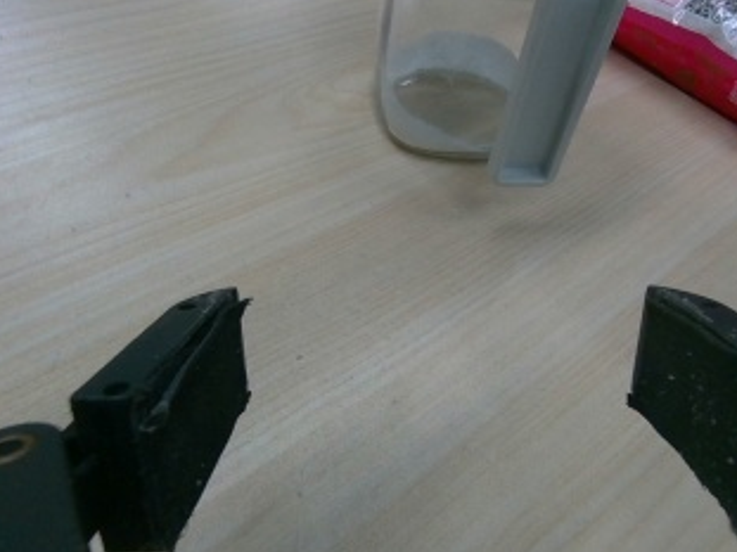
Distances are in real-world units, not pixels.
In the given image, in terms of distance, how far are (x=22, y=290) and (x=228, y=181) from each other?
69 millimetres

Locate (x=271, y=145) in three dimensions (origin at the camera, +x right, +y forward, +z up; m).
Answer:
(-0.036, 0.196, 0.049)

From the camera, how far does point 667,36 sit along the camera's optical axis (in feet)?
0.799

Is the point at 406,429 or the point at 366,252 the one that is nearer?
the point at 406,429

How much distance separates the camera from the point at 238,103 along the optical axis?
211 mm

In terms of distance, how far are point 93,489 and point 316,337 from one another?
0.278 ft

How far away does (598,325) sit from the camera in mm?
157

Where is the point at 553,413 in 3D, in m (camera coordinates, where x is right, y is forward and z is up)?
(0.050, 0.137, -0.037)

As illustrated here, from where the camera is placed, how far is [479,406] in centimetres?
13.6

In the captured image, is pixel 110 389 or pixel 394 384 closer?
pixel 110 389

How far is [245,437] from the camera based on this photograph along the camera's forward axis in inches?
4.93

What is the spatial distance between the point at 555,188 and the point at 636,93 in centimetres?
10.1

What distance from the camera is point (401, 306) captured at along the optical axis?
0.154 meters

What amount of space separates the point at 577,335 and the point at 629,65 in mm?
193

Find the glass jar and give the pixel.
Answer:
[449, 84]

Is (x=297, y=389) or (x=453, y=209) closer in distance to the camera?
(x=297, y=389)

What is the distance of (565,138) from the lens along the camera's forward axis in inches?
5.94

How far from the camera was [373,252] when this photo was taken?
0.167 m
